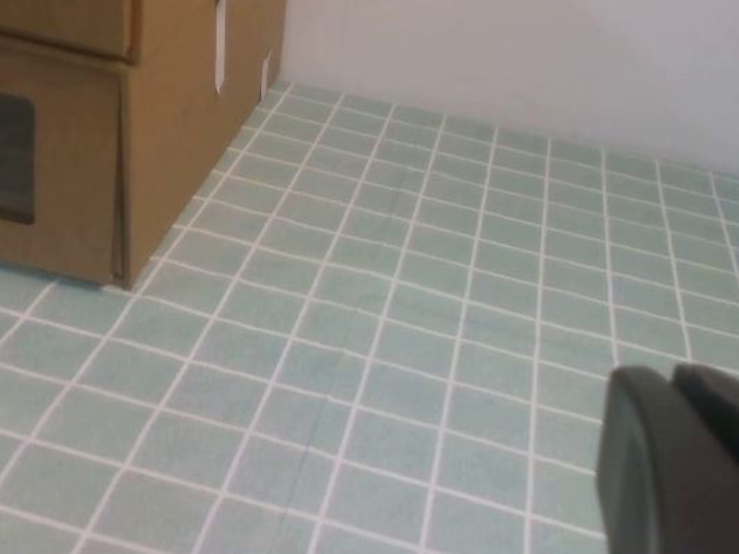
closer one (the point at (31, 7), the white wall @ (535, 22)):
the point at (31, 7)
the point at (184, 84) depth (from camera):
49 cm
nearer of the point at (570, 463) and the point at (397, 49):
the point at (570, 463)
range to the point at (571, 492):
43 cm
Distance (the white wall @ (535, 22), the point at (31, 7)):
45 cm
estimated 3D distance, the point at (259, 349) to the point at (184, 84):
16 cm
